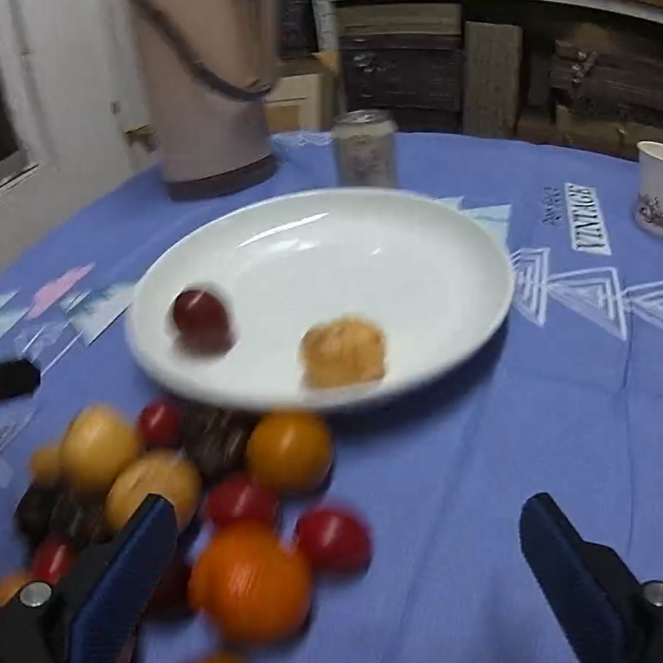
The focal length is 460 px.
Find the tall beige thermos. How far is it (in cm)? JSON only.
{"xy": [206, 66], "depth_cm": 39.3}
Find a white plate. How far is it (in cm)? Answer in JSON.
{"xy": [414, 244], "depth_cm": 35.0}
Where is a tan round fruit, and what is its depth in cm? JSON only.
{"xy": [343, 350], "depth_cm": 22.5}
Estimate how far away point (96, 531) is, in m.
0.16
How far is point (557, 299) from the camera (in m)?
0.30
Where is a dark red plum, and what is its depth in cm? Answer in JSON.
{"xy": [200, 317], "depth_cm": 26.1}
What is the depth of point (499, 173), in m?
0.48
